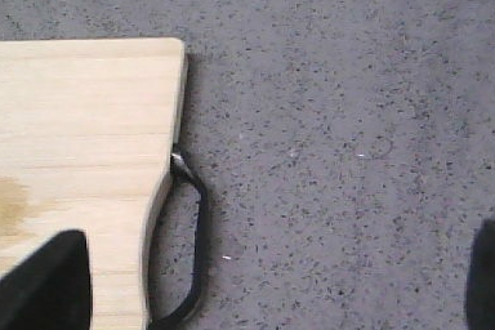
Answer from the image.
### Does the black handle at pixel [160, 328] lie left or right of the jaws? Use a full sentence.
In the photo, the black handle at pixel [160, 328] is found to the left of the gripper.

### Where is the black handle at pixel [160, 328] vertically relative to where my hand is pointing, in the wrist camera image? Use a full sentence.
Relative to where the jaws point in the wrist view, the black handle at pixel [160, 328] is 117 millimeters down.

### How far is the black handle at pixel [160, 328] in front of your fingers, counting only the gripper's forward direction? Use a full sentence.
Along where the gripper points, the separation between its tips and the black handle at pixel [160, 328] is 122 millimeters.

